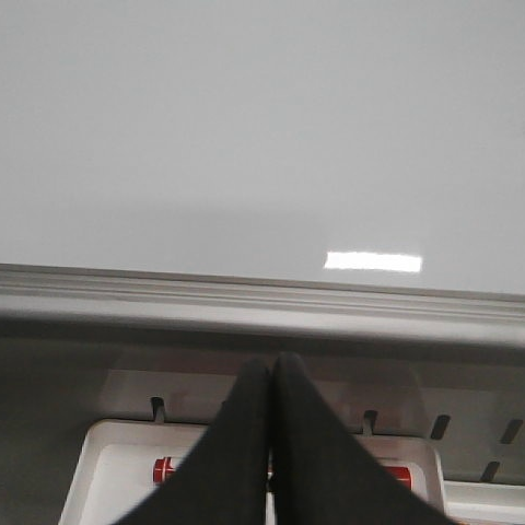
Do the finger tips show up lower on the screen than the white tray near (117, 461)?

no

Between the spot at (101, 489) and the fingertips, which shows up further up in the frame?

the fingertips

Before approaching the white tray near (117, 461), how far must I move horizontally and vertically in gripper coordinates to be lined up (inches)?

left: 3.4 / down: 5.7

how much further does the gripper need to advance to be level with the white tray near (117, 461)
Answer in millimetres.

143

